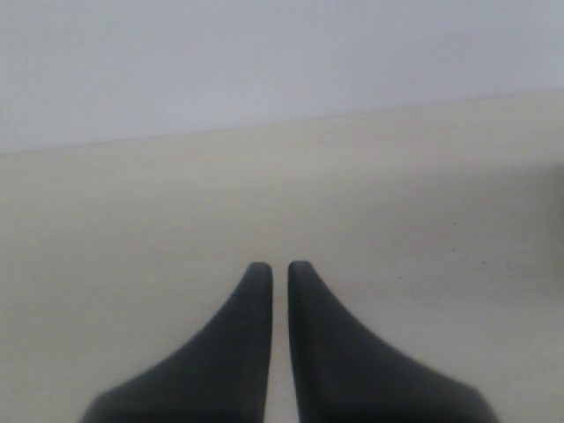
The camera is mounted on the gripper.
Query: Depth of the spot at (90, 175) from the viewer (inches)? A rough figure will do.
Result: That's 24 in.
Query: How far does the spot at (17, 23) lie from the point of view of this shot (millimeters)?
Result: Roughly 576 mm from the viewpoint.
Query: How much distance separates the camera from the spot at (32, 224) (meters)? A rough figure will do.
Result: About 0.51 m.
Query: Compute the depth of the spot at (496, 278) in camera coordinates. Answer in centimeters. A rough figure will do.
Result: Around 37 cm.
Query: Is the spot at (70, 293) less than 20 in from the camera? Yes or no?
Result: Yes
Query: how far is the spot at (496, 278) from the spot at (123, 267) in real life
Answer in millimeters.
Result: Somewhere around 342 mm.
